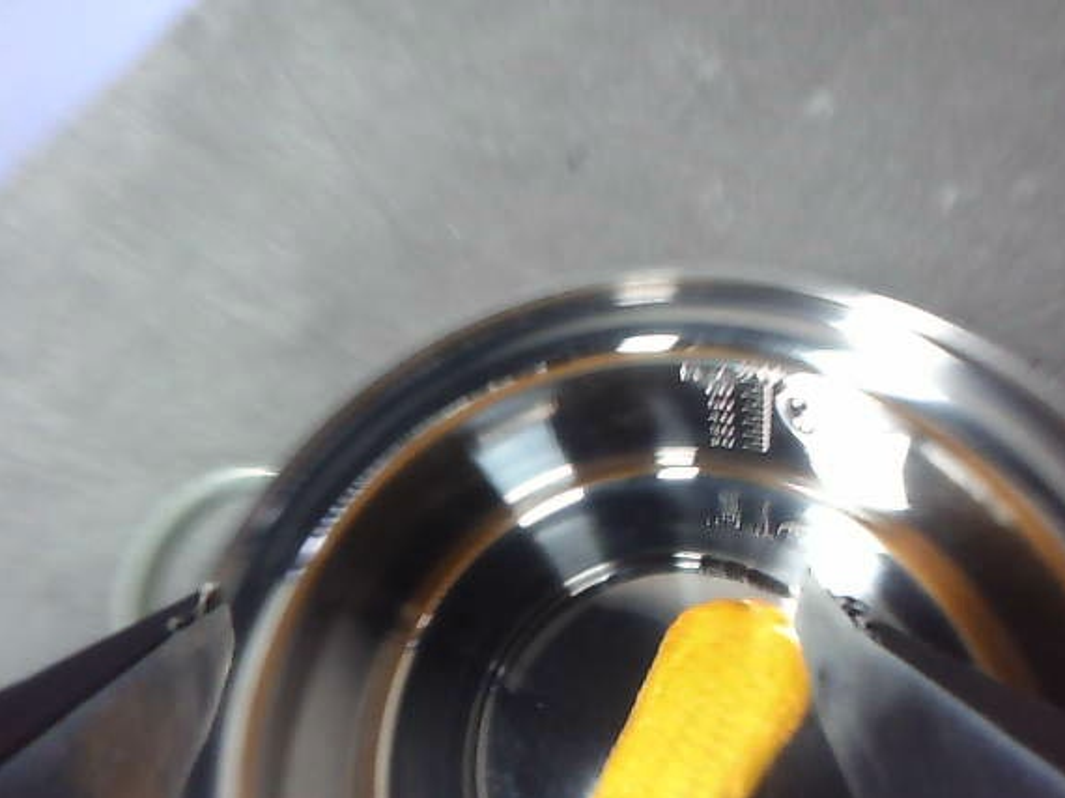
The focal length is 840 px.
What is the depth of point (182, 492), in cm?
40.2
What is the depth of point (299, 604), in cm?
22.5
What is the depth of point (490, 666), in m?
0.281
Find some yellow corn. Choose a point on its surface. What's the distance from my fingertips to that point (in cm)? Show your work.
Where the fingertips would meet: at (518, 608), depth ≈ 13.4 cm
Yellow corn: at (722, 699), depth ≈ 21.9 cm
Forward = object depth - fingertip depth = 21.9 - 13.4 = 8.5 cm
Right of the fingertips ≈ 5.3 cm
Down from the fingertips ≈ 4.0 cm
Straight-line distance = √(forward² + right² + down²) = √(8.5² + 5.3² + 4.0²) = 10.8 cm
